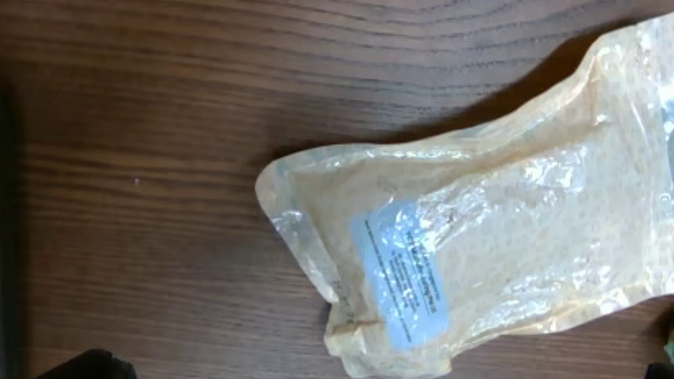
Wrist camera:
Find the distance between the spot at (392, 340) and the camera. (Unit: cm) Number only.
26.7
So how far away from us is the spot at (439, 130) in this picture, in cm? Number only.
28.0
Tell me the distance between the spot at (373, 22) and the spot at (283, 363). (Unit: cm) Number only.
19.5
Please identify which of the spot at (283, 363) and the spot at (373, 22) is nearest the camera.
spot at (373, 22)
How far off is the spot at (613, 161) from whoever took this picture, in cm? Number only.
25.8
